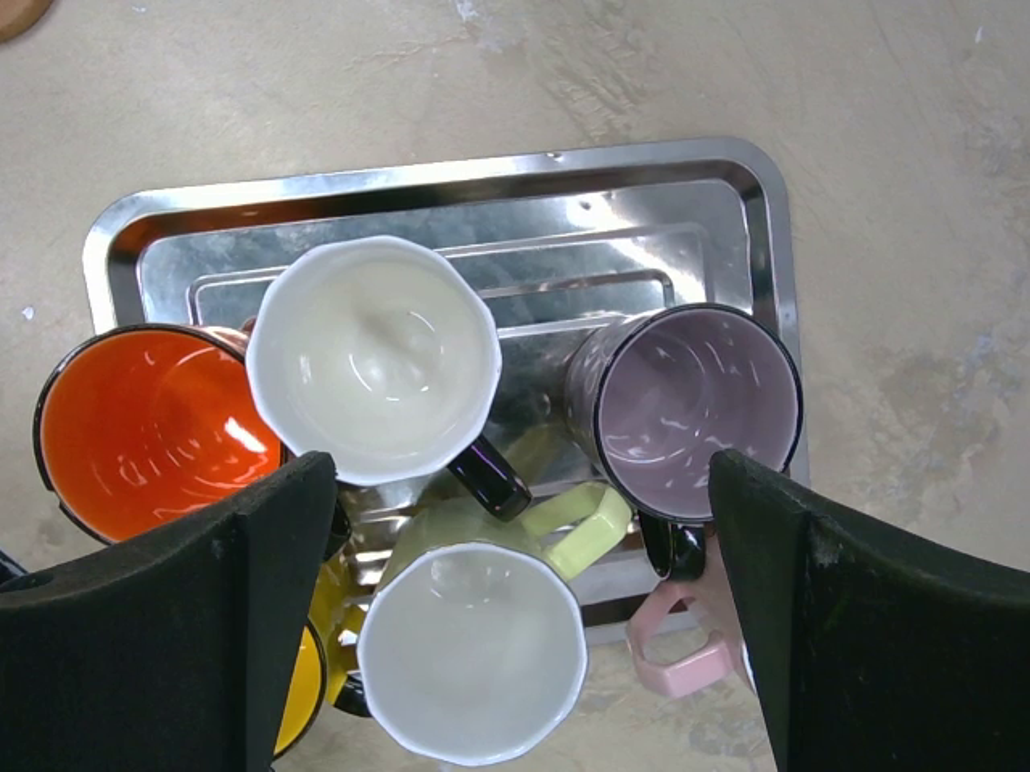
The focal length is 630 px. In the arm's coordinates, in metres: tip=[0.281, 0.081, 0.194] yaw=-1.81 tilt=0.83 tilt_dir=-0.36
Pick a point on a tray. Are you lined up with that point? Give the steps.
Tray: pixel (573, 240)
Where the gripper would land, going straight down: (480, 398)
Error right in the image ≈ 0.049 m
Error up in the image ≈ 0.082 m
Image right, in the arm's axes = (cos(yaw), sin(yaw)) = (cos(-1.81), sin(-1.81)) = (-0.237, -0.972)
Image up, in the arm's axes = (-sin(yaw), cos(yaw)) = (0.972, -0.237)
Move = error right · image right + error up · image up = 0.049 · (-0.237, -0.972) + 0.082 · (0.972, -0.237) = (0.068, -0.067) m
New position = tip + move = (0.281, 0.081) + (0.068, -0.067) = (0.349, 0.014) m
Distance to move = √(0.068² + (-0.067)²) = 0.095 m
Lined up (within 0.02 m)? 0.095 ≥ 0.02, so no
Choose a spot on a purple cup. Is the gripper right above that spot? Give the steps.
Purple cup: pixel (670, 386)
Where the gripper would land, going straight down: (480, 398)
Error right in the image ≈ 0.100 m
Error up in the image ≈ 0.005 m
Image right, in the arm's axes = (cos(yaw), sin(yaw)) = (cos(-1.81), sin(-1.81)) = (-0.237, -0.972)
Image up, in the arm's axes = (-sin(yaw), cos(yaw)) = (0.972, -0.237)
Move = error right · image right + error up · image up = 0.100 · (-0.237, -0.972) + 0.005 · (0.972, -0.237) = (-0.019, -0.098) m
New position = tip + move = (0.281, 0.081) + (-0.019, -0.098) = (0.262, -0.017) m
Distance to move = √((-0.019)² + (-0.098)²) = 0.100 m
Lined up (within 0.02 m)? 0.100 ≥ 0.02, so no
